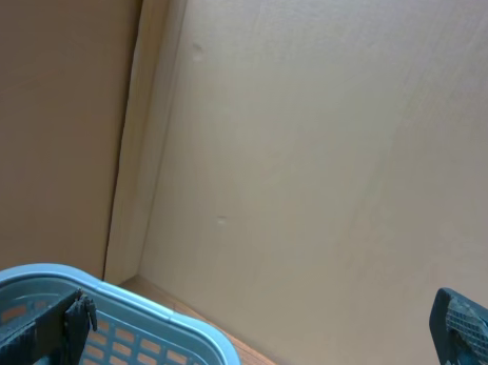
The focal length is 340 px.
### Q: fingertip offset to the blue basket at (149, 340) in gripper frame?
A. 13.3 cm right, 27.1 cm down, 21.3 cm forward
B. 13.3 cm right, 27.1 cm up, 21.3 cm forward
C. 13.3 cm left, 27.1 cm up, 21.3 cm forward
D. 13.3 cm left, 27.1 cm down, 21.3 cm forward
D

